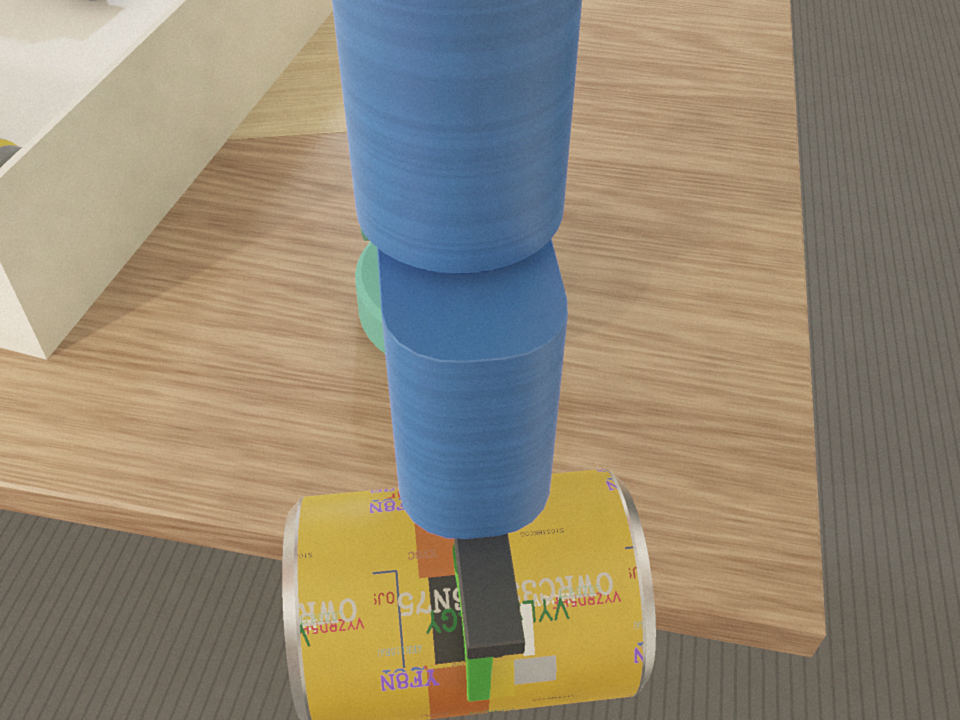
Q: Could you figure out which of the can @ (x=407, y=616) and the surface at (x=774, y=154) is farther away?
A: the surface at (x=774, y=154)
Q: distance camera the surface at (x=66, y=8)
A rough figure will do.
A: 851 millimeters
Q: What distance separates the surface at (x=97, y=188) from the camera? A rough figure will do.
A: 588 millimeters
